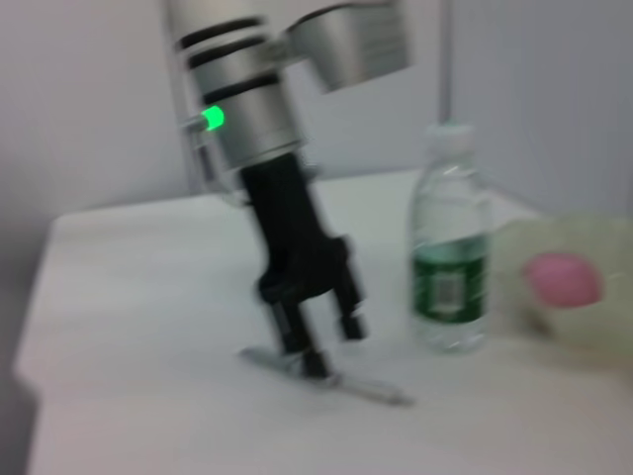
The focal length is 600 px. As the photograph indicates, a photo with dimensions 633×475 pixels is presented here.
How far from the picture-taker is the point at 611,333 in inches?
17.44

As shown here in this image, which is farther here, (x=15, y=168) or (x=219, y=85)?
(x=15, y=168)

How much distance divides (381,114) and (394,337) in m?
0.52

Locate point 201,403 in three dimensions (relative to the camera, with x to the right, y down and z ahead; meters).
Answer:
(-0.088, 0.118, 0.434)

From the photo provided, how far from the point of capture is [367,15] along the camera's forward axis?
34.8 centimetres

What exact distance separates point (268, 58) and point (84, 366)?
287 mm

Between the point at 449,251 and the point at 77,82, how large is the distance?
599 millimetres

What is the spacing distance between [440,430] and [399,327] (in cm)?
13.6

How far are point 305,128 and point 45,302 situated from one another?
1.546 feet

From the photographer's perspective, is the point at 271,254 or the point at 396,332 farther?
the point at 396,332

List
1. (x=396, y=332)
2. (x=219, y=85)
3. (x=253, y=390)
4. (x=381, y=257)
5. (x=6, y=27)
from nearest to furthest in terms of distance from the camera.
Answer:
(x=219, y=85), (x=253, y=390), (x=396, y=332), (x=381, y=257), (x=6, y=27)

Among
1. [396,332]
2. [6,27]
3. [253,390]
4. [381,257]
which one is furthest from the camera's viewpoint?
[6,27]

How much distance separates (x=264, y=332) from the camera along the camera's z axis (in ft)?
1.72

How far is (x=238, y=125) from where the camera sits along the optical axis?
0.37m

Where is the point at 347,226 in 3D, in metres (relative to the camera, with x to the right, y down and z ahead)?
(0.031, -0.016, 0.761)

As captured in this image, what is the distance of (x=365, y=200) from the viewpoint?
0.85 meters

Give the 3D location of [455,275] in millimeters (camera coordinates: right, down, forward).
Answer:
(98, 27, 447)

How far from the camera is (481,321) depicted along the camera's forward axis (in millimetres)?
473

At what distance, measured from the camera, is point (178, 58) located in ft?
2.78

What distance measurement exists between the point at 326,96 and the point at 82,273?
0.45 meters

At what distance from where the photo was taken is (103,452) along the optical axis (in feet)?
1.28

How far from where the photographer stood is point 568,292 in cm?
47.8

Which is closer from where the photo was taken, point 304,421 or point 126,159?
point 304,421
